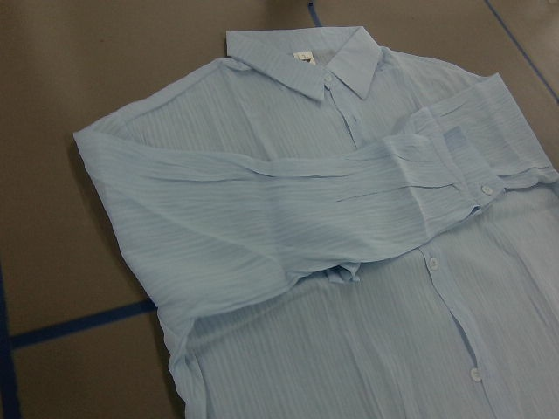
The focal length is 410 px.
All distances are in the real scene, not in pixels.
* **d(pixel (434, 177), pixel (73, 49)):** 412 mm.
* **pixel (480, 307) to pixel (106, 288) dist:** 354 mm.
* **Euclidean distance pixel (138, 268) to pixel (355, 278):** 189 mm.
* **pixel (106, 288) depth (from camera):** 309 mm.
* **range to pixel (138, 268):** 323 mm.
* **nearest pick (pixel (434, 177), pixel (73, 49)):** Pixel (73, 49).
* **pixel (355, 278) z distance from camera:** 374 mm.
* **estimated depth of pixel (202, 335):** 314 mm.
